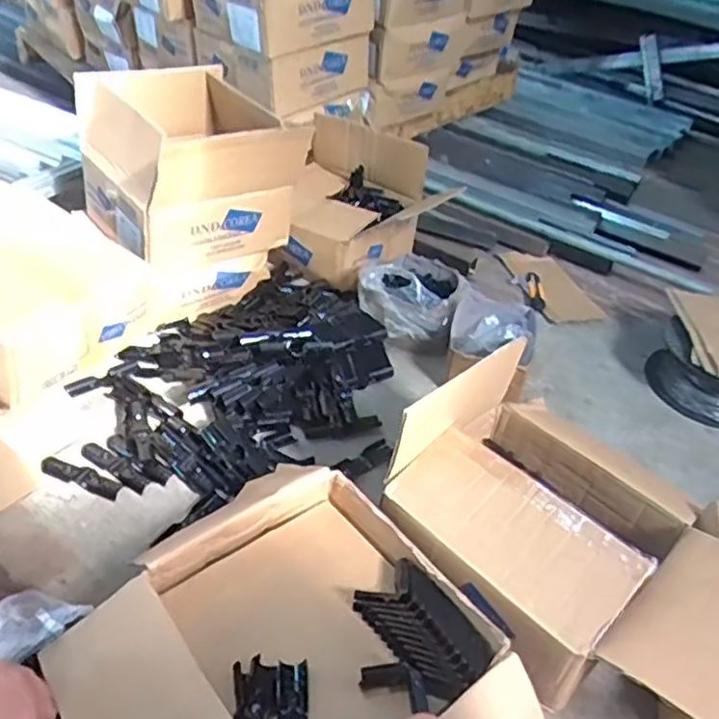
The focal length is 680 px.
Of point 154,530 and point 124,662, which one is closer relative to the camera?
point 124,662

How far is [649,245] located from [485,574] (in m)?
1.38

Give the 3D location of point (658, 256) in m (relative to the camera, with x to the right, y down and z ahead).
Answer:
(0.797, -0.273, 1.819)

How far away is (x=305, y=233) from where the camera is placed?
4.660 ft

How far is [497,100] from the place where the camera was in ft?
7.23

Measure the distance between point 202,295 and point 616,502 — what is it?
819 millimetres

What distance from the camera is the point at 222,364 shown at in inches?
46.58

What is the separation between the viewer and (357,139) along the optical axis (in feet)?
5.07

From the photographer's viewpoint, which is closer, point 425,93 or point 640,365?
point 640,365

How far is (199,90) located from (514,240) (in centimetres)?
84.9

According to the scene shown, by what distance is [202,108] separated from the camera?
138.1cm

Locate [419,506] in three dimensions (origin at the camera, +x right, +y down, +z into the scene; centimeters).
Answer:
(7.6, 18.6, 86.6)

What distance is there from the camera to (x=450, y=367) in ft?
4.12

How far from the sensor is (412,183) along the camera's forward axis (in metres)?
1.54

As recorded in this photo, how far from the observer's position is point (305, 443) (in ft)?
3.67

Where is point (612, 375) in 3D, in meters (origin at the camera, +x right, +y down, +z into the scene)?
(0.515, 0.032, 1.391)

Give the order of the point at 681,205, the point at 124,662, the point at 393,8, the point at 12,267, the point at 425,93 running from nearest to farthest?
the point at 124,662
the point at 12,267
the point at 393,8
the point at 425,93
the point at 681,205

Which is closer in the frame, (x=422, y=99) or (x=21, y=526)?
(x=21, y=526)

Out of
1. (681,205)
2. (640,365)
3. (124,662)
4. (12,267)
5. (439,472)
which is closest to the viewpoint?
(124,662)

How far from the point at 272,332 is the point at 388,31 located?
864 mm

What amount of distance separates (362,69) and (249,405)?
0.94m

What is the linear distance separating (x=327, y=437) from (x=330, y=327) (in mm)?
241

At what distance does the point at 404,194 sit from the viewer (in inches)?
62.25
